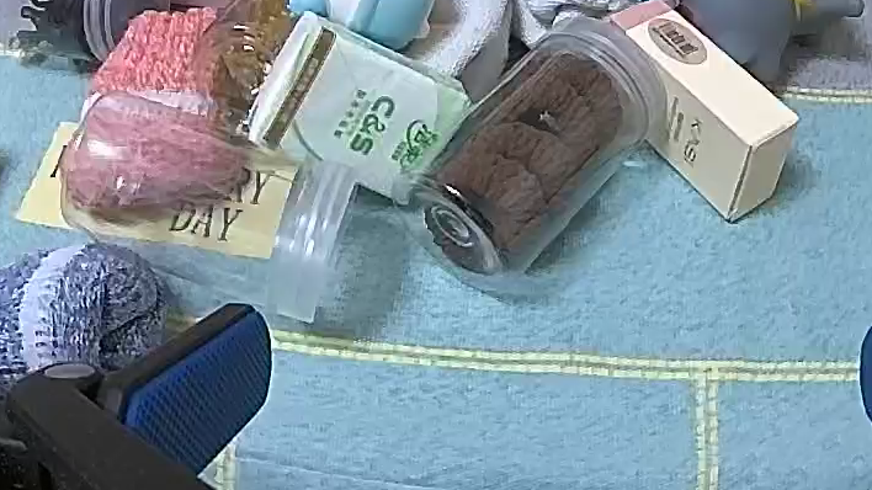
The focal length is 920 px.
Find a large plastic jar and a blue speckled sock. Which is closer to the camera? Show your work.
Large plastic jar: at (575, 104), depth ≈ 31.5 cm
Blue speckled sock: at (69, 304), depth ≈ 24.4 cm
Depths: 24.4 < 31.5
Closer: blue speckled sock
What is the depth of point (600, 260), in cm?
31.7
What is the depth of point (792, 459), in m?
0.265
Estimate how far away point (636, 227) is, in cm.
32.7
